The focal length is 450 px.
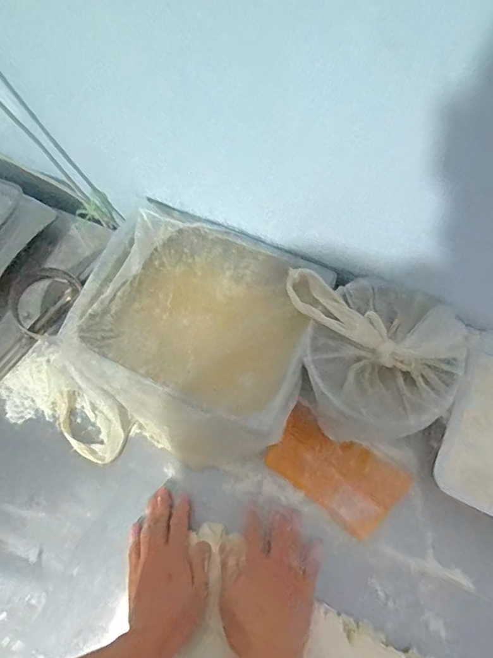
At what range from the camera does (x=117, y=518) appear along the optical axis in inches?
23.75

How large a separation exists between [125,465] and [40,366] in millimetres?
205

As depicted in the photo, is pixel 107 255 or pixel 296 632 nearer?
pixel 296 632

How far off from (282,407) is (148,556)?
0.241 m

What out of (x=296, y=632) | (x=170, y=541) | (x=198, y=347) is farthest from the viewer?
(x=198, y=347)

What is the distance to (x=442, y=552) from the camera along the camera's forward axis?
22.85 inches

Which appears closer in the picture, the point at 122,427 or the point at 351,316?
the point at 351,316

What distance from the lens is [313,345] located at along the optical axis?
57.6 centimetres

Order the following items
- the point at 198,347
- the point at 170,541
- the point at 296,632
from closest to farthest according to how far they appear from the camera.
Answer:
1. the point at 296,632
2. the point at 170,541
3. the point at 198,347

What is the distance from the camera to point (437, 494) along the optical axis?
1.968 feet

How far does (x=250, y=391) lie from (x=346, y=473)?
18.1cm

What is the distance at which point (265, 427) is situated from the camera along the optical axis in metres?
0.543

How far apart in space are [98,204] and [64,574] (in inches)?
21.82

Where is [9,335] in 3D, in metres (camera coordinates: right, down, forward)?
(-0.365, 0.009, 0.690)

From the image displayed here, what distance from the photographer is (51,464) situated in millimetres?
632

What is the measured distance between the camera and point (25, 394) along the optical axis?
0.673 m

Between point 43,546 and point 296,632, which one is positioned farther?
point 43,546

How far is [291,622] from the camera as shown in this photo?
1.573 ft

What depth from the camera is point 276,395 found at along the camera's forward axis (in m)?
0.564

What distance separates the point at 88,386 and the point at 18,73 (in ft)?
1.432

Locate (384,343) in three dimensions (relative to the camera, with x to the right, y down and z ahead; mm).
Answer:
(173, 18, 559)

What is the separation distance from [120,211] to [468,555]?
2.411 feet

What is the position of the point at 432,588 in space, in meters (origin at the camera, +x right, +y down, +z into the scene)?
(0.233, 0.326, 0.563)
